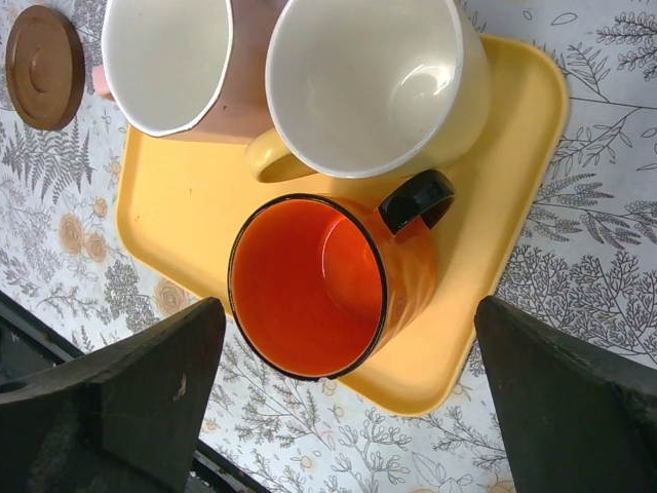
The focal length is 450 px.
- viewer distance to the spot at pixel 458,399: 10.4 inches.
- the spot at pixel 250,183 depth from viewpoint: 12.7 inches.
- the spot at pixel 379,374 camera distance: 11.2 inches.
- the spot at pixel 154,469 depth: 3.9 inches.
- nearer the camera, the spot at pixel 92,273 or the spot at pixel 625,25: The spot at pixel 625,25.
